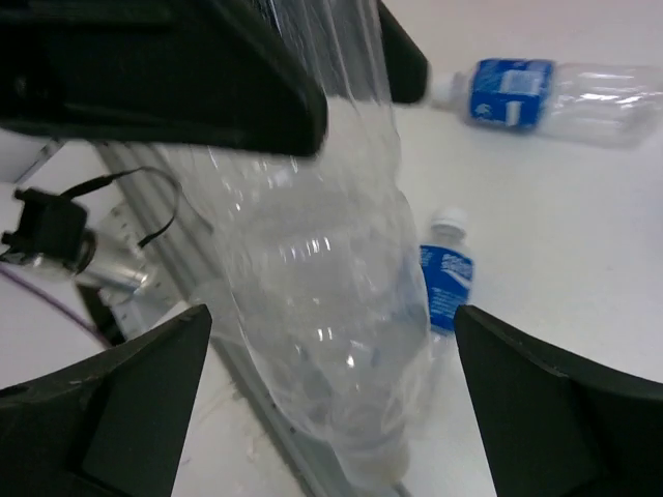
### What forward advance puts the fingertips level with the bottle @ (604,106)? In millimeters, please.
300 mm

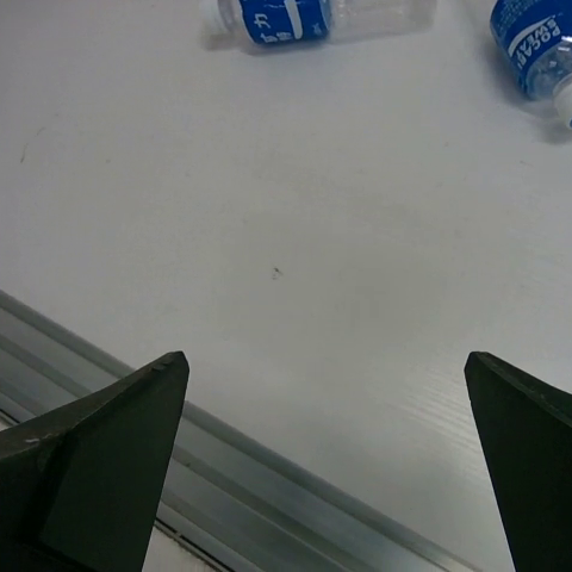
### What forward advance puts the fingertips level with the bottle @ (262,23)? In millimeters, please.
362 mm

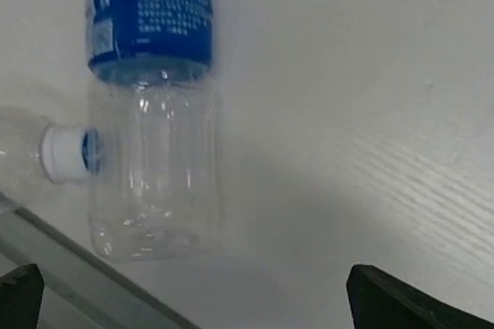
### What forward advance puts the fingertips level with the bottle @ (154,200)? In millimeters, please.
105 mm

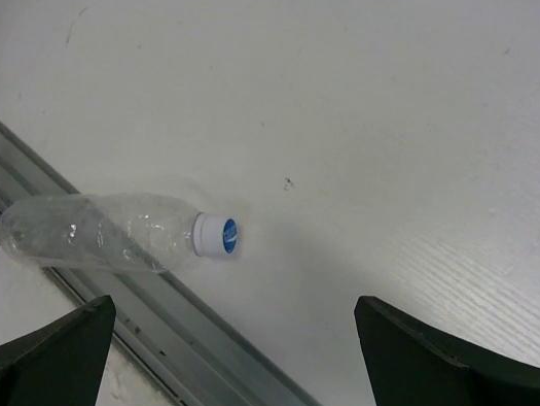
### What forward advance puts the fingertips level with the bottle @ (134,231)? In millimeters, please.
123 mm

